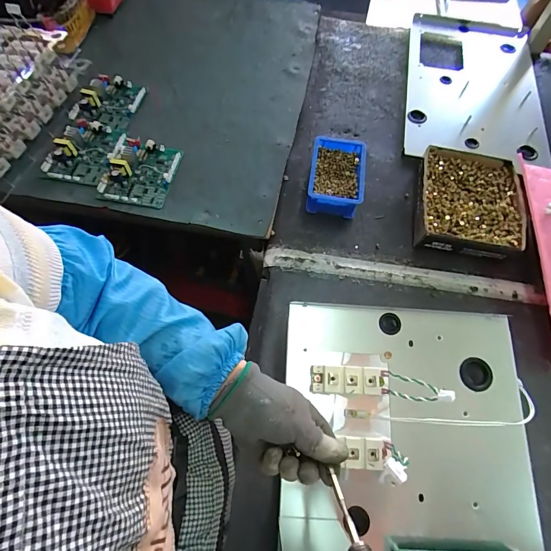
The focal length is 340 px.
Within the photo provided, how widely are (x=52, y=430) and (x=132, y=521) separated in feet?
0.251

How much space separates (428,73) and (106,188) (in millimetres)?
810

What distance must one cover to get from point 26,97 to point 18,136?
0.096m

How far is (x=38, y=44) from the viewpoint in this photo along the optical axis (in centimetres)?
77.6

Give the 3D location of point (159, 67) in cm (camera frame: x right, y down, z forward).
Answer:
(-31.1, -55.8, 91.1)

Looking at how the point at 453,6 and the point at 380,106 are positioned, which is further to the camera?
the point at 453,6

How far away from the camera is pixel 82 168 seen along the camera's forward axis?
0.696 meters

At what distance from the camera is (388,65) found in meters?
0.887

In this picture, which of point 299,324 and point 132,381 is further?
point 299,324

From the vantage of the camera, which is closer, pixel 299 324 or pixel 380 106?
pixel 299 324

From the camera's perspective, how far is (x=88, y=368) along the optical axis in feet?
0.662

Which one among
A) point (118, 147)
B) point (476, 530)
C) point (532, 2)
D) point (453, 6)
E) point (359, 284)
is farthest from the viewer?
point (532, 2)

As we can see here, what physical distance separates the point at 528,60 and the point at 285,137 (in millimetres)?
733

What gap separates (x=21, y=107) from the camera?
734 millimetres

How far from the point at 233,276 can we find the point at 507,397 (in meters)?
0.787

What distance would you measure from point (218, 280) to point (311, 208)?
529mm

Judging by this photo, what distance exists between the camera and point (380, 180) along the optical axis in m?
0.704

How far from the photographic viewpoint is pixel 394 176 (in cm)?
70.9

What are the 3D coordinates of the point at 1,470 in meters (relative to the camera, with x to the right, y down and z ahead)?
(-0.122, 0.087, 0.151)

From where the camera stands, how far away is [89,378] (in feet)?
0.657

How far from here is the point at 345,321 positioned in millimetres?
472

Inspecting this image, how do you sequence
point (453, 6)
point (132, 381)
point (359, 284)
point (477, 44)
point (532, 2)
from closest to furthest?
point (132, 381)
point (359, 284)
point (477, 44)
point (453, 6)
point (532, 2)

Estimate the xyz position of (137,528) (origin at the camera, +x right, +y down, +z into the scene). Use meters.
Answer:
(-0.083, 0.151, 0.202)
